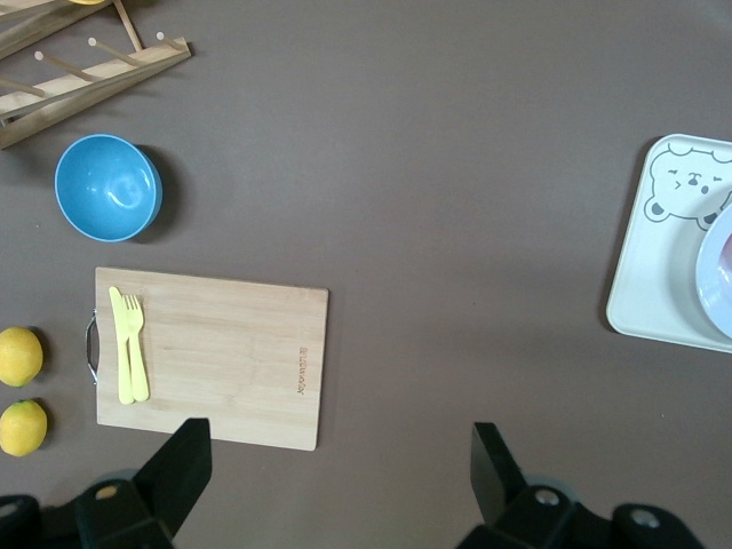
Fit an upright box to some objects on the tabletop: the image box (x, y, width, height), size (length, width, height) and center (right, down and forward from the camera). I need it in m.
blue bowl: [55, 134, 107, 108], [0.127, 0.126, 0.050], [-0.333, -0.112, 0.587] m

